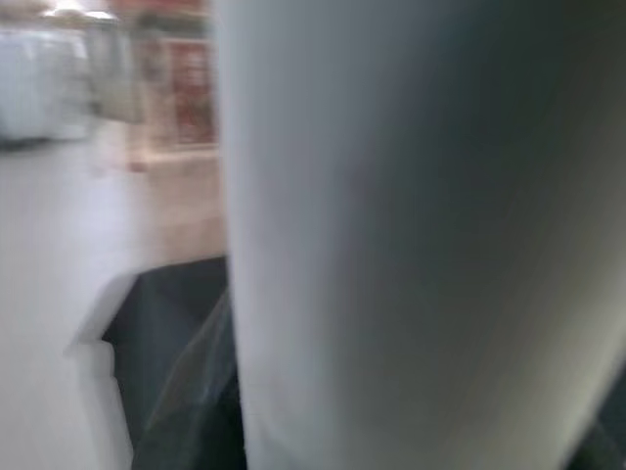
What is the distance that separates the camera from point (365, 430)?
64mm

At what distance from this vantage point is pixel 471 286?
0.050 metres

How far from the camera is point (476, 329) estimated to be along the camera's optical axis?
52 mm

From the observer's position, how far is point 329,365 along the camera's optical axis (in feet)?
0.197

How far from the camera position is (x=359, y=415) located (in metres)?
0.063

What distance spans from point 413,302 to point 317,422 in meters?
0.030

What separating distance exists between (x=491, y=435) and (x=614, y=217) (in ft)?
0.119

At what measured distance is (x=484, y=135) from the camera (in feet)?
0.141

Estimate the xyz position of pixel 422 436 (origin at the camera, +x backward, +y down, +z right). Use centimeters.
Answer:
(-6.1, 3.2, 1.7)

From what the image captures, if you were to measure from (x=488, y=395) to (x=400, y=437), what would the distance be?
16mm

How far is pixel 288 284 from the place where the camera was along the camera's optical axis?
57mm

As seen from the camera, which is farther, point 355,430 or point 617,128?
point 355,430

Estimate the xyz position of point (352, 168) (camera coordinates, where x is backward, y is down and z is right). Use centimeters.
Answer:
(-4.6, -0.7, 0.5)

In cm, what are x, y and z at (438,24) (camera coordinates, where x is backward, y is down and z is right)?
(-4.0, -2.1, 1.3)

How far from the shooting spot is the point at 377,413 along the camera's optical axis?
0.061 m

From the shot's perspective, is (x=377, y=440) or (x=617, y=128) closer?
(x=617, y=128)

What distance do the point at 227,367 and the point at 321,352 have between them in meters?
0.019

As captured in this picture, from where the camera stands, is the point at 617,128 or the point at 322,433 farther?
the point at 322,433

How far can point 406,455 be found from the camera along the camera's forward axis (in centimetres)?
6.4

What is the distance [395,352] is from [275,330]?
0.019 m
